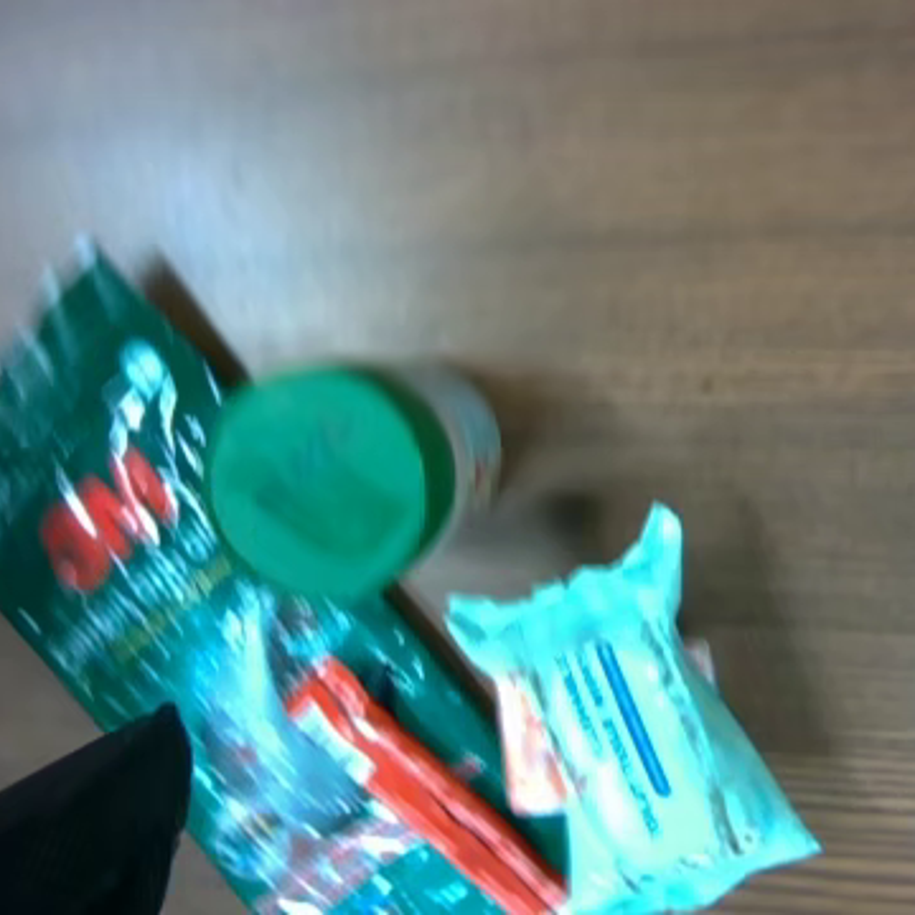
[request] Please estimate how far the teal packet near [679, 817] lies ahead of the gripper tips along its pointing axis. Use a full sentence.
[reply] Projected onto the approach axis, the distance from the fingertips to the teal packet near [679, 817] comes to 0.103m.
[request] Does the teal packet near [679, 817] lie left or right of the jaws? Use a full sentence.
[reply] Measured against the claw, the teal packet near [679, 817] lies right.
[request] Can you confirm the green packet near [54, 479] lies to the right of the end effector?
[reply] no
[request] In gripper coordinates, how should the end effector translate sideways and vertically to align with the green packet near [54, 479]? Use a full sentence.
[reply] The in-plane displacement from the gripper axis to the green packet near [54, 479] amounts to 0.199m to the left and 0.066m down.
